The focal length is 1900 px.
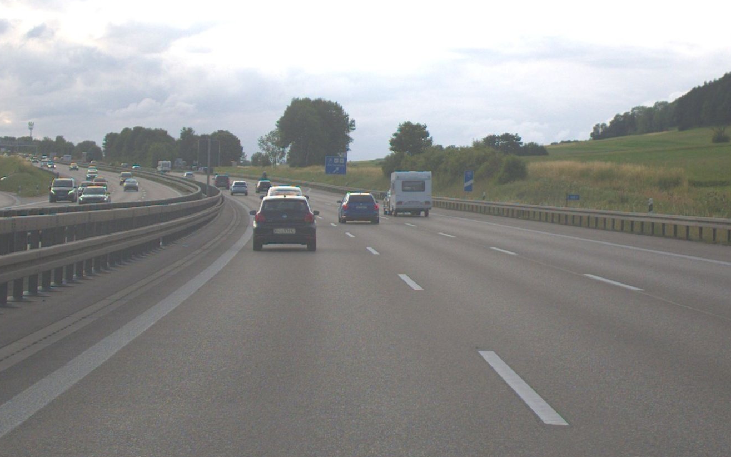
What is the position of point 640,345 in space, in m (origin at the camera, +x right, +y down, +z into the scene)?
(2.96, 1.25, 20.49)

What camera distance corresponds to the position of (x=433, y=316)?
2550 centimetres

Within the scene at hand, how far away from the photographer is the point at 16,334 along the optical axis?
818 inches

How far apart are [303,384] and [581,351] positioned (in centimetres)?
444

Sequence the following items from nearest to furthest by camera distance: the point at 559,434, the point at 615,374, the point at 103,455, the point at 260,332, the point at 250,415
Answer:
1. the point at 103,455
2. the point at 559,434
3. the point at 250,415
4. the point at 615,374
5. the point at 260,332

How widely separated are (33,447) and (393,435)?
2.36 m

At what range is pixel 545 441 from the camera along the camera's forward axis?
40.3 feet

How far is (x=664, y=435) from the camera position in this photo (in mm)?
12714

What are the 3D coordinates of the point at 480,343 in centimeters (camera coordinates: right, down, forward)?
(124, 124, 2073)

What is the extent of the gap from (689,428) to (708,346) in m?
7.31

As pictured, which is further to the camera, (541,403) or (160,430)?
(541,403)

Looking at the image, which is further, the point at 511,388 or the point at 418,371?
the point at 418,371

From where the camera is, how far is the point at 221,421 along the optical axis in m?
13.3

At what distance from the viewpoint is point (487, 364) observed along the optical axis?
18.0 m

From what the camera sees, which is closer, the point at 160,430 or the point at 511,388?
the point at 160,430

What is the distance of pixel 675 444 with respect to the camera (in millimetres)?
12126

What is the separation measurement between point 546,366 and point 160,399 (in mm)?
4467

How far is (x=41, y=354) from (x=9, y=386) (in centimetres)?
301

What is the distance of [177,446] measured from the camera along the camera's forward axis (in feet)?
39.3

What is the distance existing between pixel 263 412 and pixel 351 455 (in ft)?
7.84

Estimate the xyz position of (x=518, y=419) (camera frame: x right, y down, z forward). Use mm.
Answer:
(1089, 1352, 13578)

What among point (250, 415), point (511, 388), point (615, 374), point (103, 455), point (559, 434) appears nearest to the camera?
point (103, 455)

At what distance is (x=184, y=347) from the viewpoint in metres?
19.7
